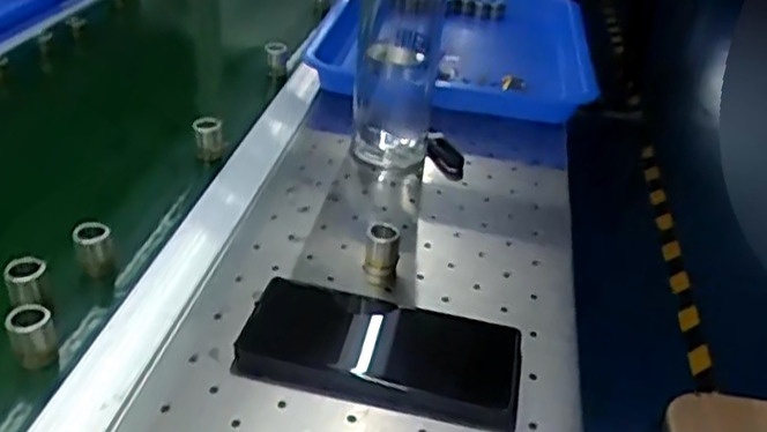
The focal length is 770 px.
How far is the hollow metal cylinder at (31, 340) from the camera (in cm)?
43.7
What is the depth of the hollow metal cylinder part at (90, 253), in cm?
51.0
